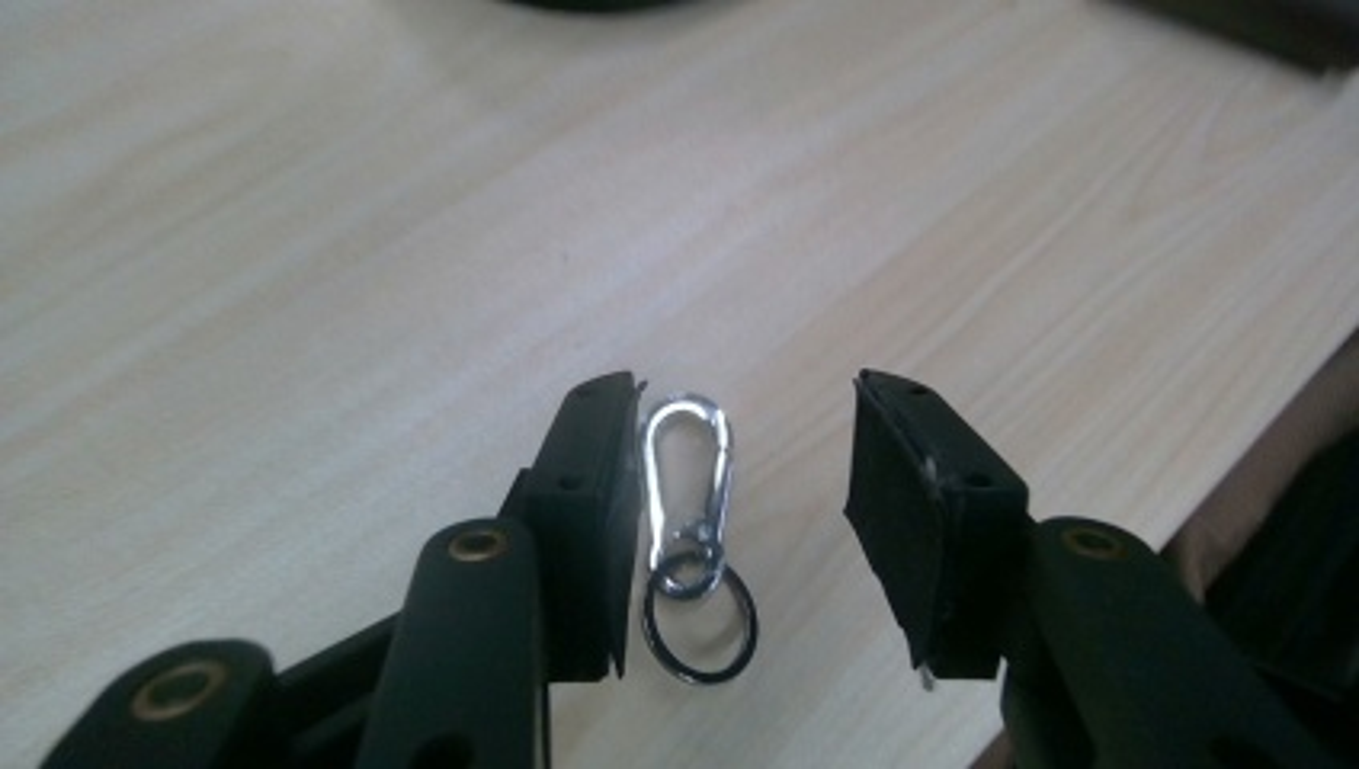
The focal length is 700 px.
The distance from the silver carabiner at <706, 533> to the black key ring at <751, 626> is 24 millimeters.
